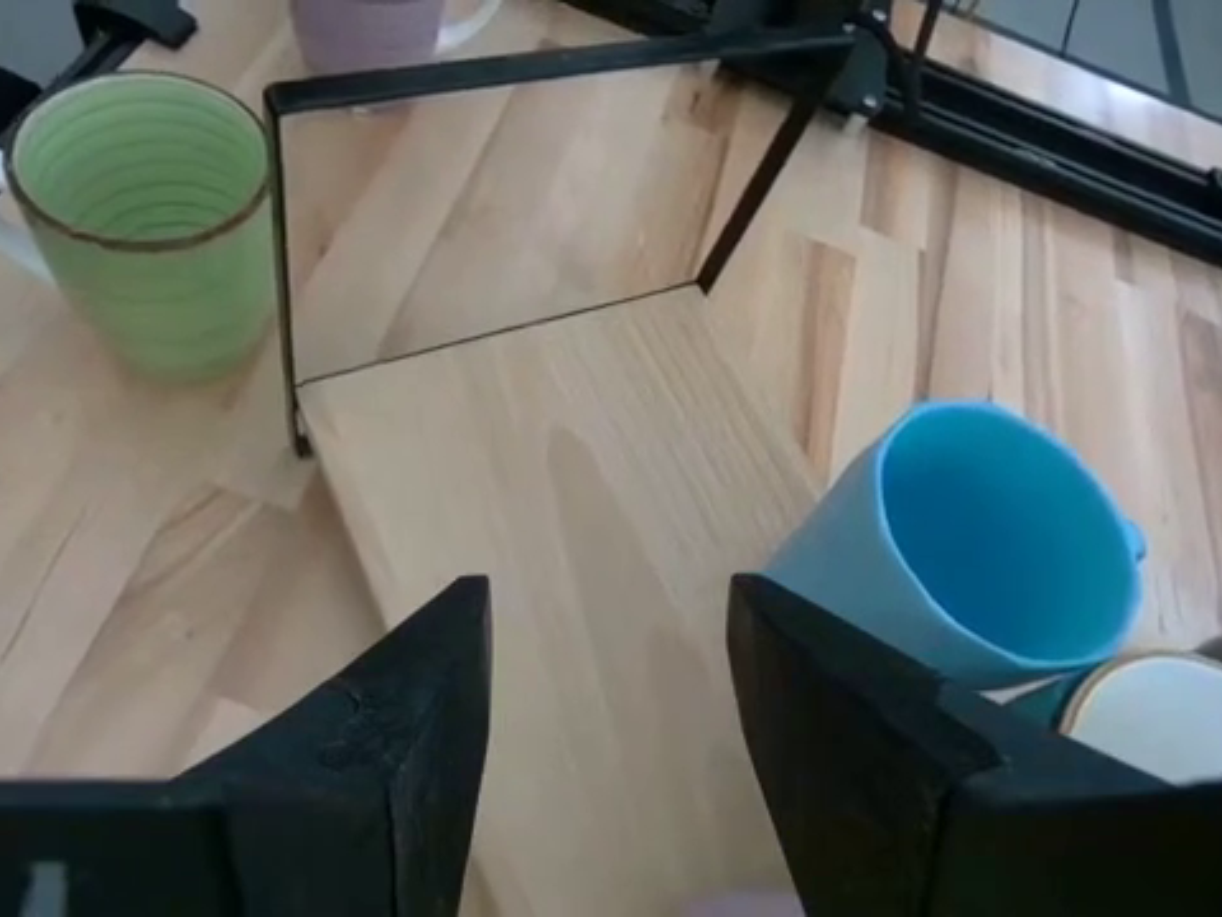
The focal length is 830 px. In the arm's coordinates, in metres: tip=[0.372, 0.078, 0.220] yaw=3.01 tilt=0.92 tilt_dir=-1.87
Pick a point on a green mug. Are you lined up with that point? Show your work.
Green mug: pixel (143, 215)
Where the gripper would land if lowered straight down: (435, 826)
Error right in the image ≈ -0.141 m
Error up in the image ≈ 0.215 m
Image right, in the arm's axes = (cos(yaw), sin(yaw)) = (cos(3.01), sin(3.01)) = (-0.991, 0.131)
Image up, in the arm's axes = (-sin(yaw), cos(yaw)) = (-0.131, -0.991)
Move = error right * image right + error up * image up = -0.141 * (-0.991, 0.131) + 0.215 * (-0.131, -0.991) = (0.112, -0.232) m
New position = tip + move = (0.372, 0.078) + (0.112, -0.232) = (0.484, -0.154) m
Distance to move = sqrt(0.112^2 + (-0.232)^2) = 0.258 m
Lined up (within 0.02 m)? 0.258 >= 0.02, so no
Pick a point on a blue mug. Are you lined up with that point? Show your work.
Blue mug: pixel (994, 546)
Where the gripper would land if lowered straight down: (435, 826)
Error right in the image ≈ 0.189 m
Error up in the image ≈ 0.090 m
Image right, in the arm's axes = (cos(yaw), sin(yaw)) = (cos(3.01), sin(3.01)) = (-0.991, 0.131)
Image up, in the arm's axes = (-sin(yaw), cos(yaw)) = (-0.131, -0.991)
Move = error right * image right + error up * image up = 0.189 * (-0.991, 0.131) + 0.090 * (-0.131, -0.991) = (-0.199, -0.064) m
New position = tip + move = (0.372, 0.078) + (-0.199, -0.064) = (0.173, 0.014) m
Distance to move = sqrt((-0.199)^2 + (-0.064)^2) = 0.209 m
Lined up (within 0.02 m)? 0.209 >= 0.02, so no
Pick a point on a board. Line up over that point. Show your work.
Board: pixel (574, 513)
Where the gripper would land if lowered straight down: (435, 826)
Error right in the image ≈ 0.042 m
Error up in the image ≈ 0.111 m
Image right, in the arm's axes = (cos(yaw), sin(yaw)) = (cos(3.01), sin(3.01)) = (-0.991, 0.131)
Image up, in the arm's axes = (-sin(yaw), cos(yaw)) = (-0.131, -0.991)
Move = error right * image right + error up * image up = 0.042 * (-0.991, 0.131) + 0.111 * (-0.131, -0.991) = (-0.056, -0.104) m
New position = tip + move = (0.372, 0.078) + (-0.056, -0.104) = (0.316, -0.026) m
Distance to move = sqrt((-0.056)^2 + (-0.104)^2) = 0.118 m
Lined up to begin with (within 0.02 m)? 0.118 >= 0.02, so no
